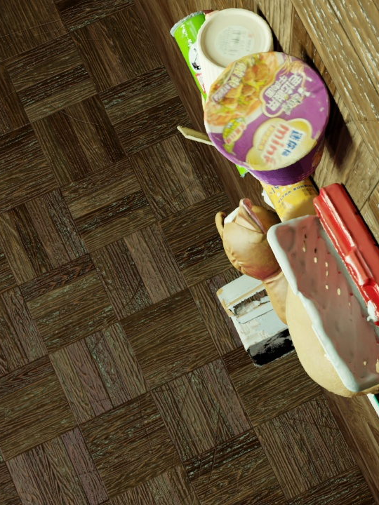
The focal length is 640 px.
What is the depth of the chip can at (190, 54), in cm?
93.6
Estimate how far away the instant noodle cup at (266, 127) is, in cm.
60.6
